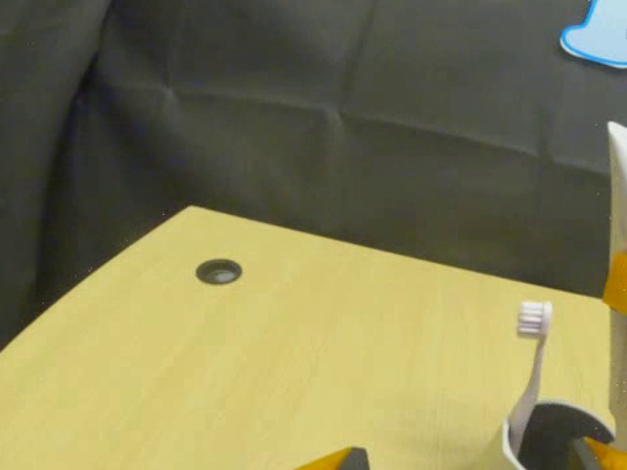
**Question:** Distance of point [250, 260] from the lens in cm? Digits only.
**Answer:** 61.1

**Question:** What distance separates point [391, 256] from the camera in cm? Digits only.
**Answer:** 65.2

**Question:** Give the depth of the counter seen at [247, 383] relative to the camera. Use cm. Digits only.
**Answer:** 38.9

